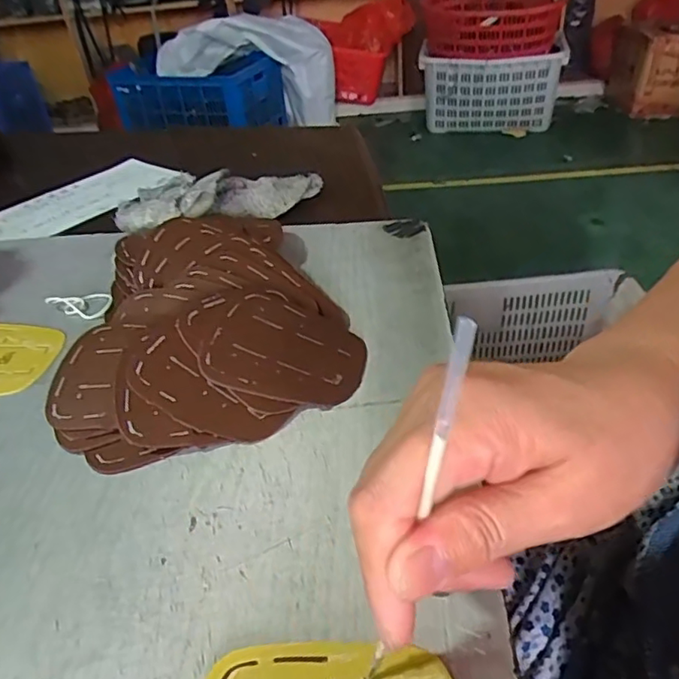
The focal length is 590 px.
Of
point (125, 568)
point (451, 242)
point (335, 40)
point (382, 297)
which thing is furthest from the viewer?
point (335, 40)

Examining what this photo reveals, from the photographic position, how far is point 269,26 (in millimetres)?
2309

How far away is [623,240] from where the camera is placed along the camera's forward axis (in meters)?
2.030

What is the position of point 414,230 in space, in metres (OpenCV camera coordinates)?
(0.057, -0.083, 0.450)

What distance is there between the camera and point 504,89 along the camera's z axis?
2.498 metres

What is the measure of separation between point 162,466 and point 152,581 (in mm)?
61

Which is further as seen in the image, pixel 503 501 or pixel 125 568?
pixel 125 568

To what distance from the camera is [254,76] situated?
2367 millimetres

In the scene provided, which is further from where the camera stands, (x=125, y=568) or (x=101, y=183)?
(x=101, y=183)

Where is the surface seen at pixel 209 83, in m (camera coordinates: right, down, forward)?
(-0.507, -0.995, 2.282)

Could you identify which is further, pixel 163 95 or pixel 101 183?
pixel 163 95

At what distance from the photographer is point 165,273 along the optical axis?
1.203ft

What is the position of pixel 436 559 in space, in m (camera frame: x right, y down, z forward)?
(0.028, 0.063, 0.168)

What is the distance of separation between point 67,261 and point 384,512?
36.3 cm

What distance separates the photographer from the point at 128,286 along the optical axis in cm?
37.4

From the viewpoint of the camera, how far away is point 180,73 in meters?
2.165

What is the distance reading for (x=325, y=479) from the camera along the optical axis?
0.266 m

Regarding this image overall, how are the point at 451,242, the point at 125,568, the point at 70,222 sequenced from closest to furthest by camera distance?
the point at 125,568, the point at 70,222, the point at 451,242

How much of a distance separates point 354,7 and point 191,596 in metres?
2.719

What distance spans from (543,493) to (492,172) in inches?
95.72

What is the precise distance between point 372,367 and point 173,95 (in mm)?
2274

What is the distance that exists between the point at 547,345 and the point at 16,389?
3.891 ft

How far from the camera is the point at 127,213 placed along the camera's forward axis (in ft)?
1.508
